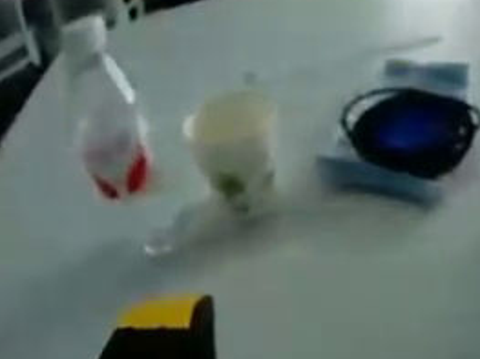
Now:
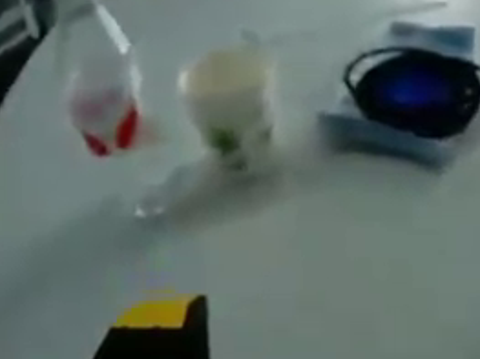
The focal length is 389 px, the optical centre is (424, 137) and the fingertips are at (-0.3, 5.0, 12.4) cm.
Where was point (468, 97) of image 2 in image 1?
[460, 136]
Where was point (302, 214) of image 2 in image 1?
[303, 250]
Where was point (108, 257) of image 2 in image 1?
[119, 293]
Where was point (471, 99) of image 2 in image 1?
[464, 139]
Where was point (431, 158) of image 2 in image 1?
[425, 197]
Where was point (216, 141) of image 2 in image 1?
[221, 184]
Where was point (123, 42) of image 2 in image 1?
[129, 92]
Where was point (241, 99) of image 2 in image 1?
[246, 147]
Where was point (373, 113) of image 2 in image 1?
[369, 155]
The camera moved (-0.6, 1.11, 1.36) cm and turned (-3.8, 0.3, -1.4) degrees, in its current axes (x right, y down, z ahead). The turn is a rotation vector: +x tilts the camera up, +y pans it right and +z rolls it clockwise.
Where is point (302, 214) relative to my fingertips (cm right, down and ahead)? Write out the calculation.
In image 1: (303, 250)
Lens distortion: too large to triangulate
Estimated depth: about 23.9 cm
Right of the camera: about -7.9 cm
Down from the camera: about 4.9 cm
Offset = (right, down, depth) - fingertips = (-7.9, 4.9, 23.9) - (-0.3, 5.0, 12.4) = (-7.6, -0.1, 11.5) cm
Is that point where the fingertips would close? no
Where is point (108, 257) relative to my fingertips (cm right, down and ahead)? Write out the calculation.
In image 1: (119, 293)
Lens distortion: too large to triangulate
Estimated depth: about 18.8 cm
Right of the camera: about -21.4 cm
Down from the camera: about 8.1 cm
Offset = (right, down, depth) - fingertips = (-21.4, 8.1, 18.8) - (-0.3, 5.0, 12.4) = (-21.1, 3.1, 6.4) cm
Is that point where the fingertips would close? no
